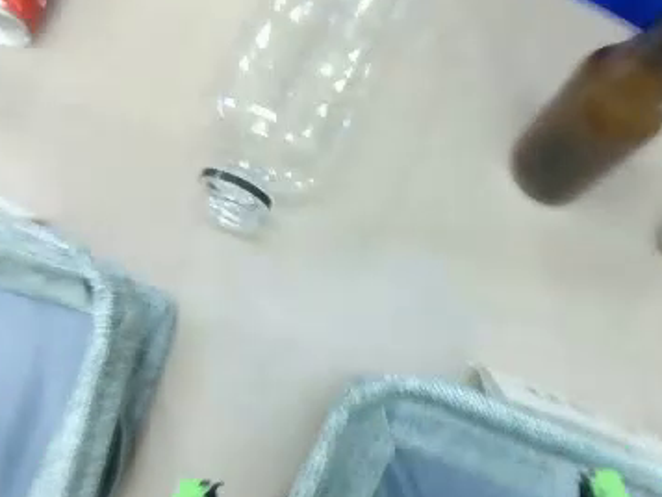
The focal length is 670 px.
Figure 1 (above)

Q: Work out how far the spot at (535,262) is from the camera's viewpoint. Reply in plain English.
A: Maybe 38.9 centimeters.
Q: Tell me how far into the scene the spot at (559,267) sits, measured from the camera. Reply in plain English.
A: Somewhere near 38.9 centimeters.
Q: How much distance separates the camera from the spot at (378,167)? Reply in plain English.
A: That's 39.6 centimeters.
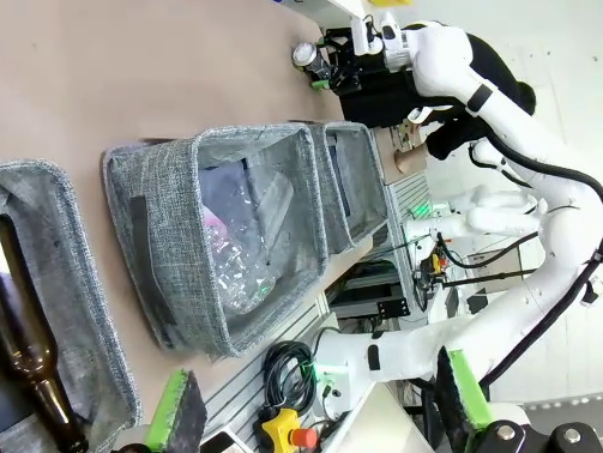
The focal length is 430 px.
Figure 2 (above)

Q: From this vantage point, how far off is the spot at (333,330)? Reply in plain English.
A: 106.3 centimeters.
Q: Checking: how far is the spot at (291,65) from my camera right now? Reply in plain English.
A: It's about 85.6 centimeters away.
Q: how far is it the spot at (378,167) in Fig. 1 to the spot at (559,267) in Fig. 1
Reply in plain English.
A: 12.5 centimeters or so.
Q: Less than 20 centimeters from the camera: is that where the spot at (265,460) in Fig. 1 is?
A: no
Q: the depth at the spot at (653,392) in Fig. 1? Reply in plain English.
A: 37.5 centimeters from the camera.
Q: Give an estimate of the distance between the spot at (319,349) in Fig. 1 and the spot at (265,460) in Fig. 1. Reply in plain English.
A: I get 6.9 centimeters.
